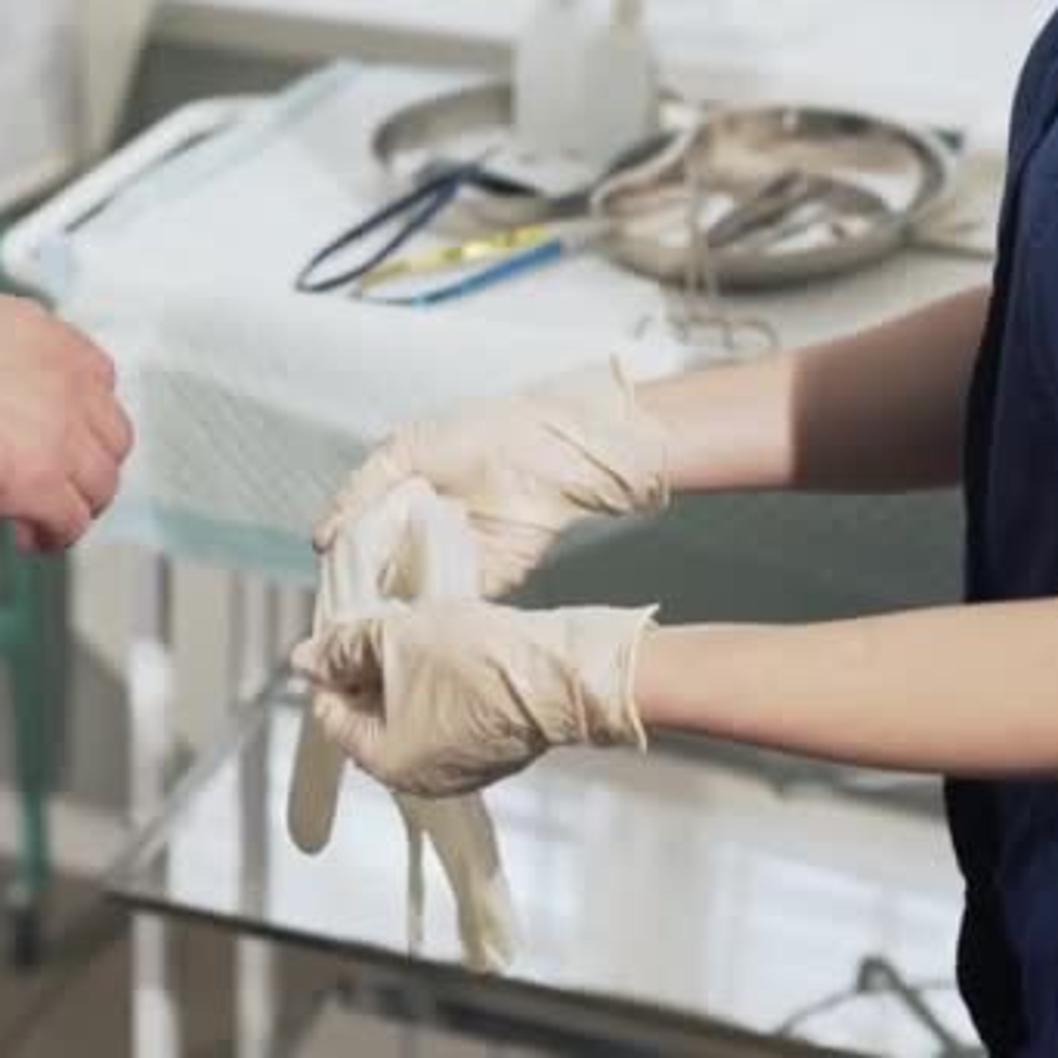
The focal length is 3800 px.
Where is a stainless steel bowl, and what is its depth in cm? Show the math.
Pixel: (774, 199)
Opposite edges: (604, 224), (951, 171)
Size in pixels = sqrt((951 - 604)^2 + (224 - 171)^2) = 351 px
Actual size ≈ 21.8 cm
Depth = focal length * actual size / size in pixels = 3800 * 21.8 / 351 = 236.0 cm
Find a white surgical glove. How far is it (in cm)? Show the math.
Pixel: (474, 691)
Opposite edges: (317, 703), (632, 675)
Size in pixels = sqrt((632 - 317)^2 + (703 - 675)^2) = 316 px
Actual size ≈ 15.0 cm
Depth = focal length * actual size / size in pixels = 3800 * 15.0 / 316 = 180.4 cm
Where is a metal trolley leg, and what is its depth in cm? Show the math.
Pixel: (29, 737)
Opposite edges: (7, 527), (29, 969)
Size in pixels = sqrt((29 - 7)^2 + (969 - 527)^2) = 443 px
Actual size ≈ 37.3 cm
Depth = focal length * actual size / size in pixels = 3800 * 37.3 / 443 = 320.0 cm
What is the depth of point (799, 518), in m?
2.232
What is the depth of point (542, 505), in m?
1.974
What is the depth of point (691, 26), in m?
2.746
